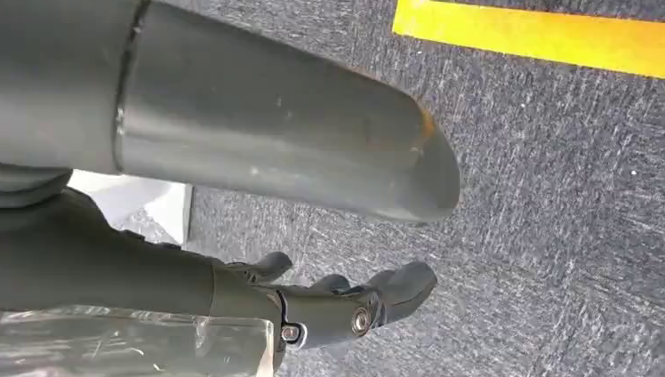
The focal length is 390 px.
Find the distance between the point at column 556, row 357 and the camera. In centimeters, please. 61.0 cm.
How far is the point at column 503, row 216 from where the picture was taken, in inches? It's roughly 24.8 in from the lens.
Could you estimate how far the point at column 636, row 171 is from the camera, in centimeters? The depth is 50.8 cm.
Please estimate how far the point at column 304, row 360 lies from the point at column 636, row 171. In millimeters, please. ~838 mm
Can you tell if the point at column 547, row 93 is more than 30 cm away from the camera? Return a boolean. true
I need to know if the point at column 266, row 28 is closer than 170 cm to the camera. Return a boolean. true
